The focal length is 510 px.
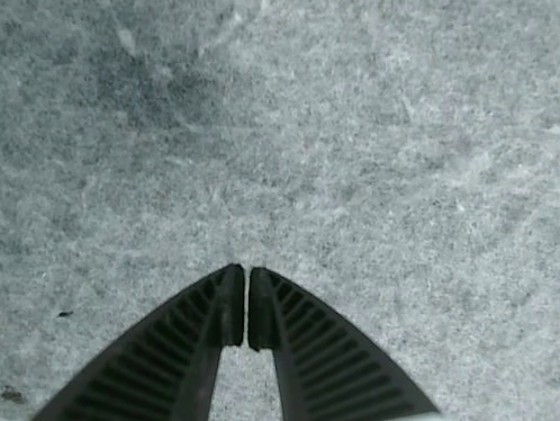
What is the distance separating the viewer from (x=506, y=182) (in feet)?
0.56

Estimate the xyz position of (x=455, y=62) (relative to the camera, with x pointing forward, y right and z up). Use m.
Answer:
(0.169, 0.060, 0.050)

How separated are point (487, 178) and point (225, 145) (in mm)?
92

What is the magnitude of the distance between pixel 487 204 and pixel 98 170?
0.14 m

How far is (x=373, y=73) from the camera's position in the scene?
0.559 ft

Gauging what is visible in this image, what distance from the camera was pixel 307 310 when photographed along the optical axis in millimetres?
110

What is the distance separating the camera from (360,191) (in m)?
0.17

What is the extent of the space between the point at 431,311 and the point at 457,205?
3.9 cm

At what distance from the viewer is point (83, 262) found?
7.27 inches

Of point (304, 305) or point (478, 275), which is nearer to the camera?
point (304, 305)

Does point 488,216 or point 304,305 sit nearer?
point 304,305

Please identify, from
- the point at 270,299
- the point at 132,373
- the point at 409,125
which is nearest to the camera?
the point at 132,373

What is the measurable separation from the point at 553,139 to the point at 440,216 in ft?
0.15

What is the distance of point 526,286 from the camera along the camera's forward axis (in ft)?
0.58

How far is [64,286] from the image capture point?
186 millimetres

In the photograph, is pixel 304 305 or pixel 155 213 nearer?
pixel 304 305

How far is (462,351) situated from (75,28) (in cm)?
17.5

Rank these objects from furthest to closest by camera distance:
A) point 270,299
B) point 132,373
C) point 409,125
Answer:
point 409,125
point 270,299
point 132,373

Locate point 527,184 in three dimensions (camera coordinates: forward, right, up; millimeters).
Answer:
(172, 86, 9)

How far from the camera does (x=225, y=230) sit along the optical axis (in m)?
0.18

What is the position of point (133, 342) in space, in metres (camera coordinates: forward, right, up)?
(0.098, -0.027, -0.025)

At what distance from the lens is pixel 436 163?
173mm

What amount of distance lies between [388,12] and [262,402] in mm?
143
